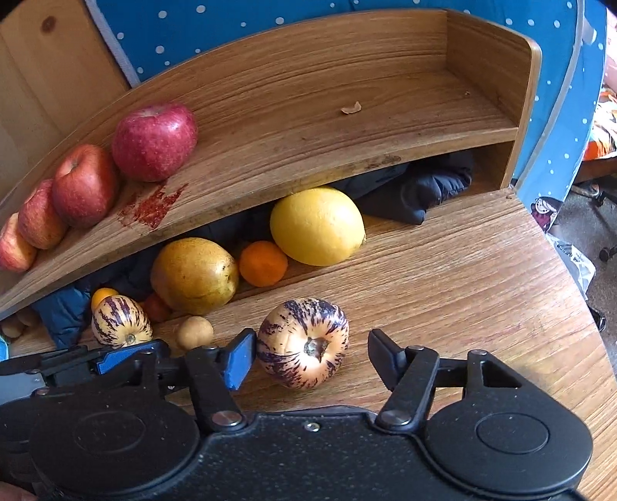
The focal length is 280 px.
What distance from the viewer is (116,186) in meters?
0.195

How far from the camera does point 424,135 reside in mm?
167

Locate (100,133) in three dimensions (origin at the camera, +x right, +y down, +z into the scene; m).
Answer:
(-0.190, -0.118, 0.187)

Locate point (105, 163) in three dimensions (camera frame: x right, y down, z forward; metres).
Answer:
(-0.167, -0.082, 0.179)

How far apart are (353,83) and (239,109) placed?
10.1 centimetres

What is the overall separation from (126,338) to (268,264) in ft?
0.392

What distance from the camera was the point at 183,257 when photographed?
0.178 metres

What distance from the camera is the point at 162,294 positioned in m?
0.190

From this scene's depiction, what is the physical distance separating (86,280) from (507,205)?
0.374 metres

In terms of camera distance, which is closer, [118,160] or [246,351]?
[246,351]

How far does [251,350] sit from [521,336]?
169 mm

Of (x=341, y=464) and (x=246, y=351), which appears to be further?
(x=246, y=351)

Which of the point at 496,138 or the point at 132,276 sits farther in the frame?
the point at 132,276

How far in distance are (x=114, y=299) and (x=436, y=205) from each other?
261 mm

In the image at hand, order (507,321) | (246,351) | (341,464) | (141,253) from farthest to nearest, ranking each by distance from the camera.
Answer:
(141,253)
(507,321)
(246,351)
(341,464)

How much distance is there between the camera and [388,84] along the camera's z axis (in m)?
0.205

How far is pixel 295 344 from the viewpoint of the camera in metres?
0.139

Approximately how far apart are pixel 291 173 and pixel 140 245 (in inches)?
4.65

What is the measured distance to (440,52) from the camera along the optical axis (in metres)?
0.193

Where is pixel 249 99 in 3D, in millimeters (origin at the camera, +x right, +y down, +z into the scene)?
(-52, -139, 209)

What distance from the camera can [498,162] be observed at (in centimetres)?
19.3

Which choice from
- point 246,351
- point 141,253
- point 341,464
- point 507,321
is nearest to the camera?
point 341,464

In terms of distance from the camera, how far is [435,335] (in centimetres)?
16.7
